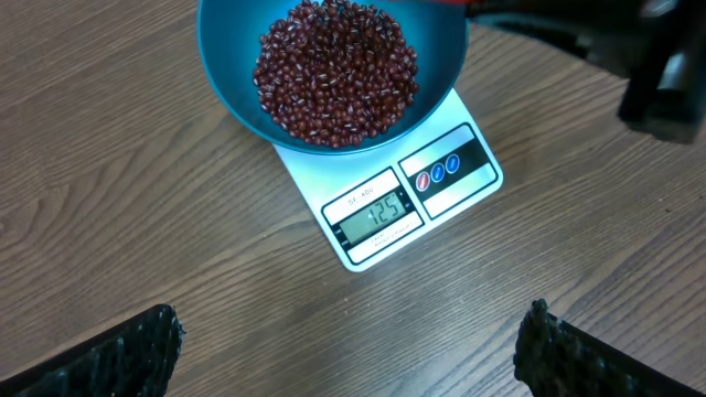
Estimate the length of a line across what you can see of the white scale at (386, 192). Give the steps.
Physical size ~ 15.2 cm
Edges: (313, 212), (473, 120)
Size in the image = sqrt((473 - 313)**2 + (212 - 120)**2) = 185 px
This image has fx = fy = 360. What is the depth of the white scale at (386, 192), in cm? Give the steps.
Depth = focal length * physical size / size in the image = 360 * 15.2 / 185 = 29.6 cm
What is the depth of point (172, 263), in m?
0.307
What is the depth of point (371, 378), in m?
0.298
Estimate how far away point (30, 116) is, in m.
0.320
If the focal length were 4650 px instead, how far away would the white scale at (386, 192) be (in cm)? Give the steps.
Depth = focal length * physical size / size in the image = 4650 * 15.2 / 185 = 382.1 cm
